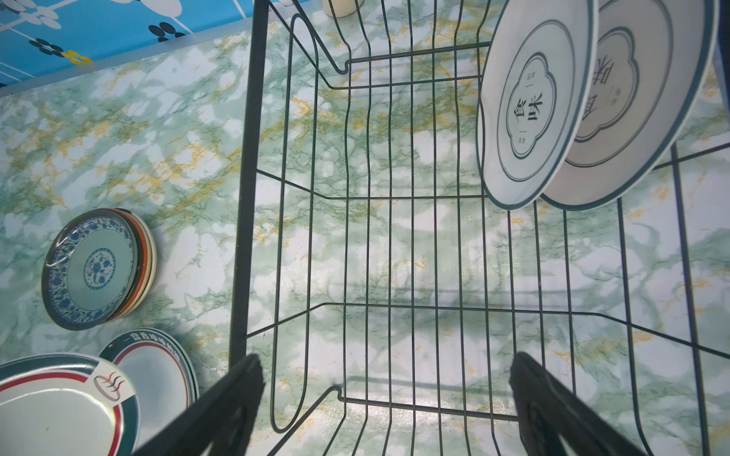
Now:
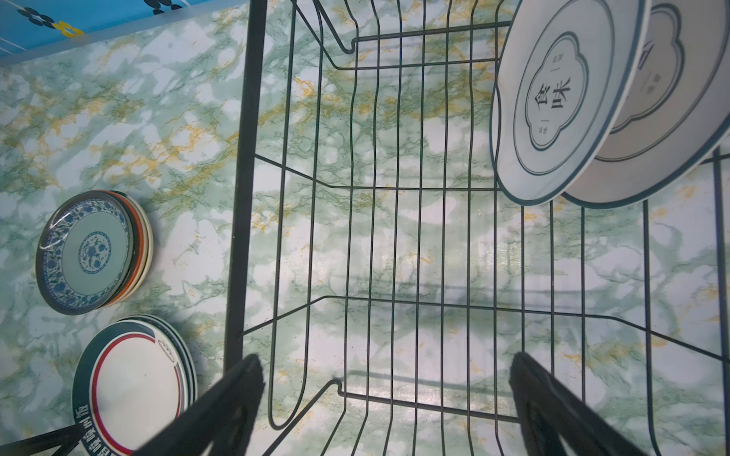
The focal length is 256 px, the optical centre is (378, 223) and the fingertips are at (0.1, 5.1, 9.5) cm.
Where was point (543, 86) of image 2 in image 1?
[520, 100]
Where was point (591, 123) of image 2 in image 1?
[561, 131]
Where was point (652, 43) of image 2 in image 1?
[612, 62]
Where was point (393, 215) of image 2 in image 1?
[387, 223]
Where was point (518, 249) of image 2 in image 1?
[506, 252]
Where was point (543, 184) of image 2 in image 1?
[524, 189]
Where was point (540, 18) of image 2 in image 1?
[515, 39]
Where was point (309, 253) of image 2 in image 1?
[308, 262]
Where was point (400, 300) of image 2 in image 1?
[396, 305]
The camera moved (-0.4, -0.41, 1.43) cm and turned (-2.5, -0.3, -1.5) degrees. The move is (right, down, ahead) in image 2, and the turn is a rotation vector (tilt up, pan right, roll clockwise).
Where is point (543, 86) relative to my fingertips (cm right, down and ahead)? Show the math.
Match in image 1: (520, 100)
Lens distortion: small
Without the rotation = (520, 100) rotated by (2.5, 0.3, 1.5) degrees = (528, 89)
Parallax in x = 528 - 543 = -15 px
Pixels from centre = 528 - 378 = 150 px
Depth = (focal length * move right - pixels from centre * move ahead) / parallax = (256 * (-0.4) - 150 * 1.43) / (-15) = (-102.4 - 214.5) / (-15) = -316.9 / (-15) = 21.1 cm
Right of the camera ≈ 13.5 cm
Down from the camera ≈ -10.6 cm
Offset = (right, down, depth) - fingertips = (13.5, -10.6, 21.1) - (0.1, 5.1, 9.5) = (13.4, -15.7, 11.6) cm
Between the fingers? no
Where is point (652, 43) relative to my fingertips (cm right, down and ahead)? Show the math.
Match in image 1: (612, 62)
Lens distortion: small
Without the rotation = (612, 62) rotated by (2.5, 0.3, 1.5) degrees = (626, 52)
Parallax in x = 626 - 652 = -26 px
Pixels from centre = 626 - 378 = 248 px
Depth = (focal length * move right - pixels from centre * move ahead) / parallax = (256 * (-0.4) - 248 * 1.43) / (-26) = (-102.4 - 354.64) / (-26) = -457.04 / (-26) = 17.6 cm
Right of the camera ≈ 18.9 cm
Down from the camera ≈ -11.6 cm
Offset = (right, down, depth) - fingertips = (18.9, -11.6, 17.6) - (0.1, 5.1, 9.5) = (18.8, -16.7, 8.1) cm
Between the fingers? no
